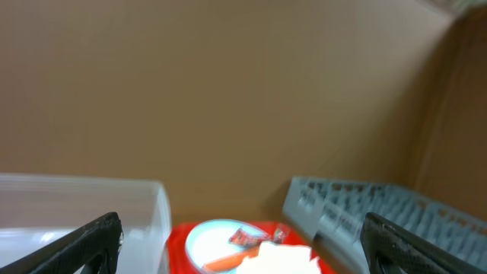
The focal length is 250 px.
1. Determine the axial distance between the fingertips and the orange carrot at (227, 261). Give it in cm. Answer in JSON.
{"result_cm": 21.6}
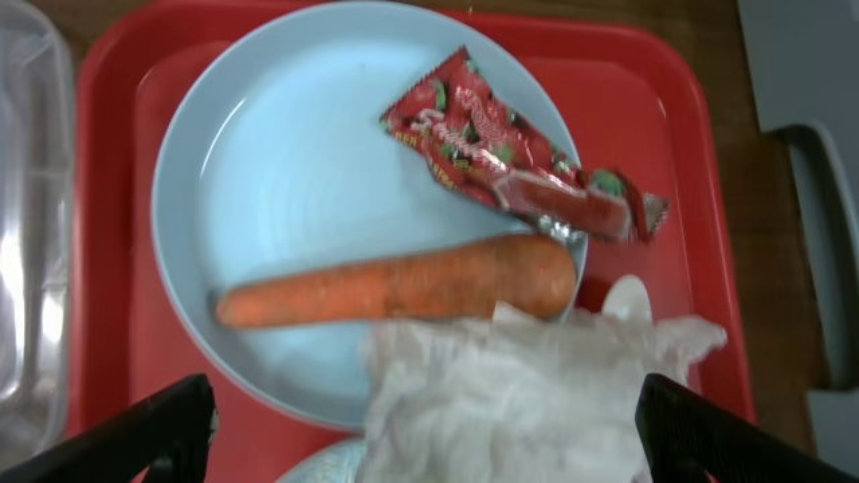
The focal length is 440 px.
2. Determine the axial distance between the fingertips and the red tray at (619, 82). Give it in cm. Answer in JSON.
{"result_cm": 18.7}
